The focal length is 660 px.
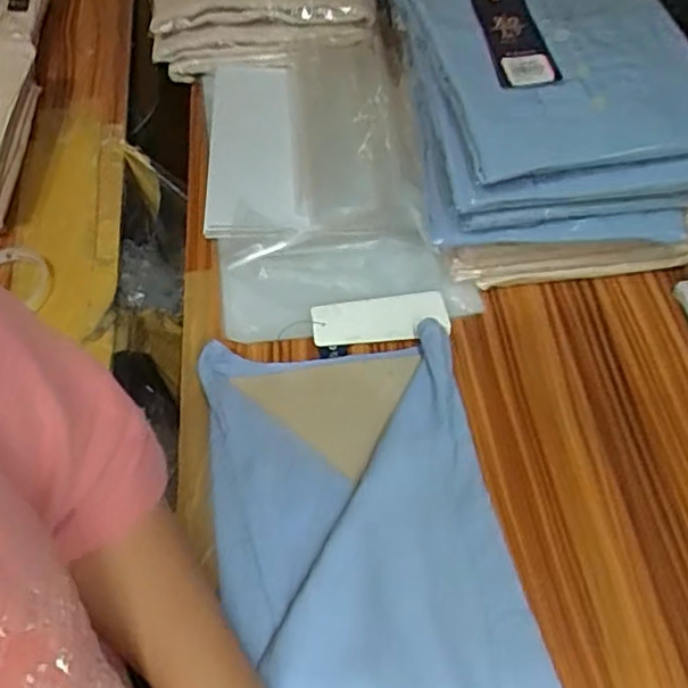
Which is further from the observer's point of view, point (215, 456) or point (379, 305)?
point (379, 305)

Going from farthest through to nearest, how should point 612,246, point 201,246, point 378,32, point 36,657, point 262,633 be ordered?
point 378,32 → point 201,246 → point 612,246 → point 262,633 → point 36,657

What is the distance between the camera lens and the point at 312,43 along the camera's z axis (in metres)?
0.778

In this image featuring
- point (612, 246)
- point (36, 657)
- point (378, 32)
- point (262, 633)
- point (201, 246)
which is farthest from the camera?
point (378, 32)

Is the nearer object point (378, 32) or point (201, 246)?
point (201, 246)

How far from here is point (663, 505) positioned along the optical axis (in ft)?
1.747

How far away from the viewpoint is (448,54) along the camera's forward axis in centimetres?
55.3

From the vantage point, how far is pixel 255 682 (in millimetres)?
371

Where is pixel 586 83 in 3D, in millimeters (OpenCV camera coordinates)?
(185, -198, 538)

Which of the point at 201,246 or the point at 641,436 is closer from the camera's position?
the point at 641,436

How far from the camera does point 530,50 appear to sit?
1.809ft

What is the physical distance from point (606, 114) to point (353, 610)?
0.406 metres

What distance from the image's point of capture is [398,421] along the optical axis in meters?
0.521

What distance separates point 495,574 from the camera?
0.451m

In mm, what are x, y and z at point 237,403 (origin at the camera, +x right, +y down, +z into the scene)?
(-88, 49, 537)

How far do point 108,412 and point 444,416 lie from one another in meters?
0.280

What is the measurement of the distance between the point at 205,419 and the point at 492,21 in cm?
40.4

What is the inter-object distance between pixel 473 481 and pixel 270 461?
15.6 centimetres

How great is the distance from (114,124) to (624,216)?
0.541m

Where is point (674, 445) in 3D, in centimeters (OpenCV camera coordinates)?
(27.1, 8.4, 55.2)

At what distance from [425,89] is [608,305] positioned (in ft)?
0.828

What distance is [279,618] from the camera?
1.425 feet

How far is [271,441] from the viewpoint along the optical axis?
517mm
